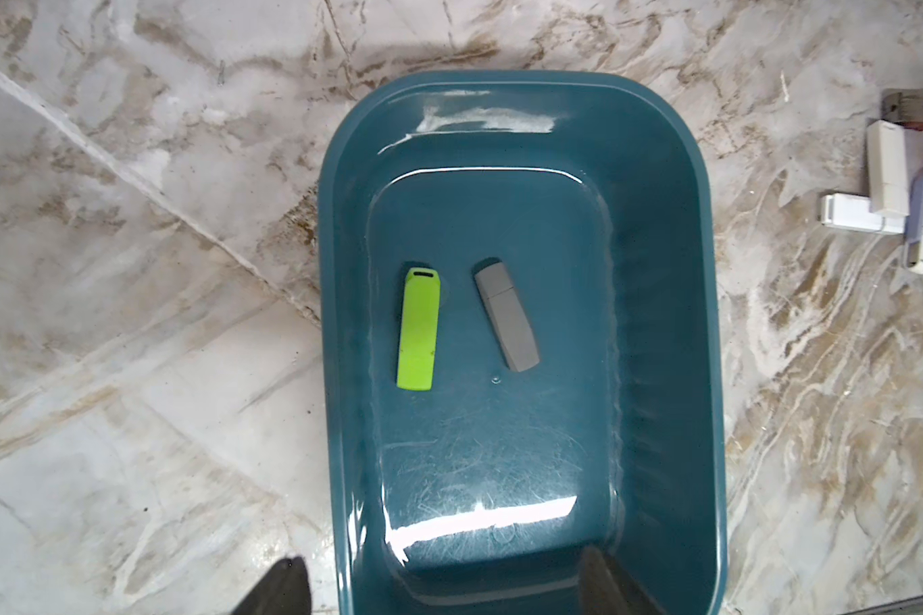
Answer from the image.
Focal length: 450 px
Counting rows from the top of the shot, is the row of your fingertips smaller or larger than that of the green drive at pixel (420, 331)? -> larger
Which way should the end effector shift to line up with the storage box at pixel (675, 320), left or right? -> right
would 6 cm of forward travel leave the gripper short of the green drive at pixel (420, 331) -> yes
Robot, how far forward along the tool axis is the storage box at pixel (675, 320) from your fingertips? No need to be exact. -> 14 cm
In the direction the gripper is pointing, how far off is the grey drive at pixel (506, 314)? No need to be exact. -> 15 cm
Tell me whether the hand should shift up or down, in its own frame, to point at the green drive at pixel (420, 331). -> down
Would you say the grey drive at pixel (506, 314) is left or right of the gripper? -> right
